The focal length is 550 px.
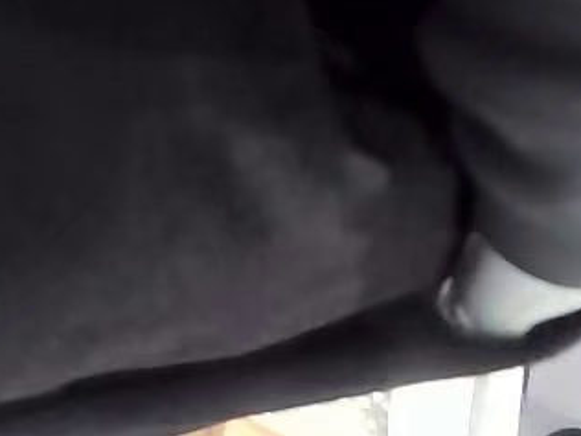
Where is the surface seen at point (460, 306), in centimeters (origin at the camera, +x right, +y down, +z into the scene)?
(2.8, 1.4, 8.7)

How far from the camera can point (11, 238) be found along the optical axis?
6.4cm

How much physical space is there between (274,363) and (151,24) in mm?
60

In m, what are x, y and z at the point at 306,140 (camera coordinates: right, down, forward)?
(0.002, -0.009, 0.066)

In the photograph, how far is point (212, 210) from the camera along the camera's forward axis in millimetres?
67

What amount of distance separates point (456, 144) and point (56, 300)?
0.171ft

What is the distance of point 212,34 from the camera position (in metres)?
0.065

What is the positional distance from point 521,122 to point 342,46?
0.94 inches

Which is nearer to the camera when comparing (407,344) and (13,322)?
(13,322)

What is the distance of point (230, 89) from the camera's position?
6.5cm

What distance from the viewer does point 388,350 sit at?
0.094m

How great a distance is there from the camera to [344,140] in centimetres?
6.7

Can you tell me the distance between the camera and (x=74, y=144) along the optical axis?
0.208 feet

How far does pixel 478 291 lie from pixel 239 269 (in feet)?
0.122

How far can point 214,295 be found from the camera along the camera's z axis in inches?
2.91

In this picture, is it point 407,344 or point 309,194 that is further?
point 407,344

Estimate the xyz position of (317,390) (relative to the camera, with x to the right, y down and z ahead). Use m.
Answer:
(0.005, 0.033, 0.105)

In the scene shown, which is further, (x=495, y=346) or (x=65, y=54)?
(x=495, y=346)

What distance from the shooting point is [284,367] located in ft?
0.327
